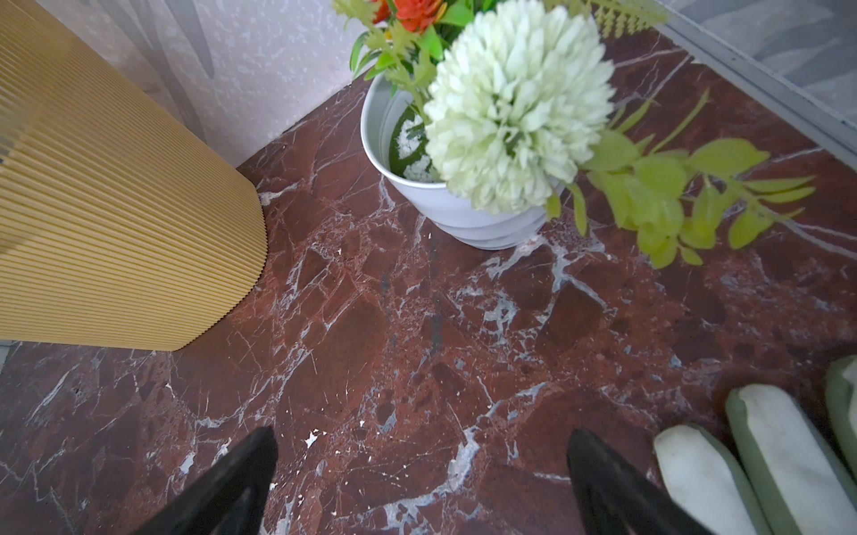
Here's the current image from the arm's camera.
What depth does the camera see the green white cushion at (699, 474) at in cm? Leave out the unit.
14.8

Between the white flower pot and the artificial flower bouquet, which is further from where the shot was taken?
white flower pot

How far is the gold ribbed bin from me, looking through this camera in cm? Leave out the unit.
23.7

